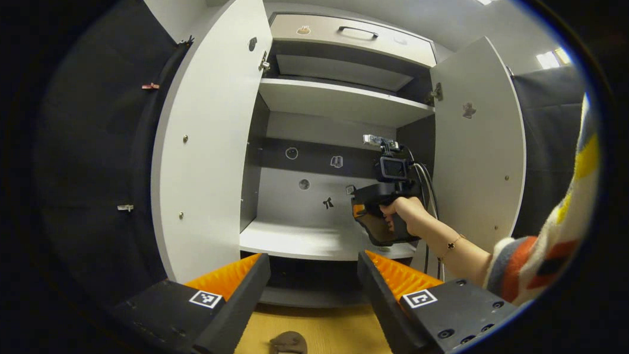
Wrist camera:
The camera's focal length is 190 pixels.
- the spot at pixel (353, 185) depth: 28.1 inches
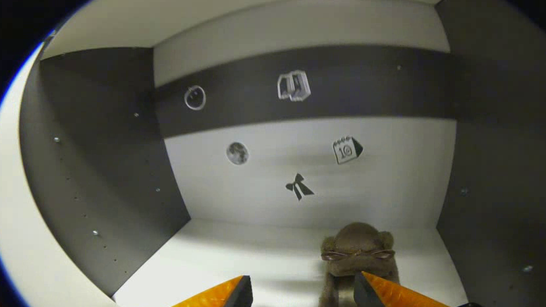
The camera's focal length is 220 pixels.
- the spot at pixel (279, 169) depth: 12.8 inches
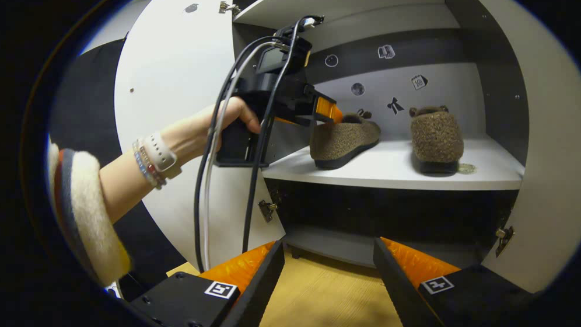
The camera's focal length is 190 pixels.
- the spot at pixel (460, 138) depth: 6.2 inches
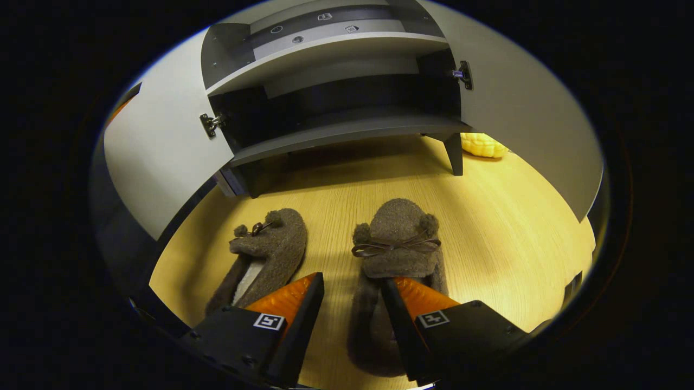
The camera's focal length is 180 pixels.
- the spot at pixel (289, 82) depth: 15.4 inches
